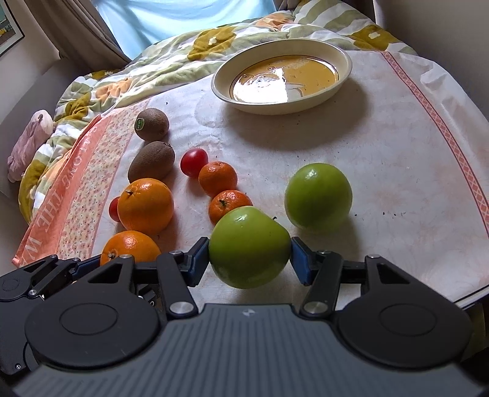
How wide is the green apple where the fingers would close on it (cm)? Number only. 4.6
